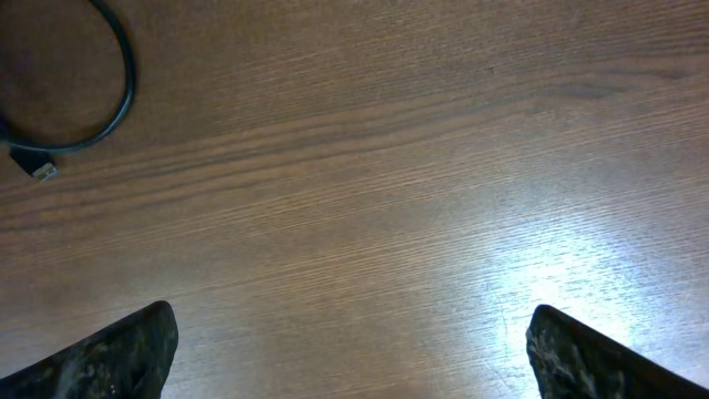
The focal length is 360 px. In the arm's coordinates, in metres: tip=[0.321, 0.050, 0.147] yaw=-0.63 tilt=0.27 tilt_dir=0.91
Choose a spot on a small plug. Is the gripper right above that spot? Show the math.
Small plug: pixel (36, 161)
Spot straight below the gripper: (350, 211)
Offset right in the picture ≈ -0.217 m
Offset up in the picture ≈ 0.034 m
Picture right, in the arm's axes = (cos(yaw), sin(yaw)) = (cos(-0.63), sin(-0.63)) = (0.808, -0.589)
Picture up, in the arm's axes = (-sin(yaw), cos(yaw)) = (0.589, 0.808)
Move = offset right · picture right + offset up · picture up = -0.217 · (0.808, -0.589) + 0.034 · (0.589, 0.808) = (-0.155, 0.155) m
New position = tip + move = (0.321, 0.050) + (-0.155, 0.155) = (0.166, 0.205) m
Length of the move = √((-0.155)² + 0.155²) = 0.219 m
Lined up (within 0.02 m)? 0.219 ≥ 0.02, so no
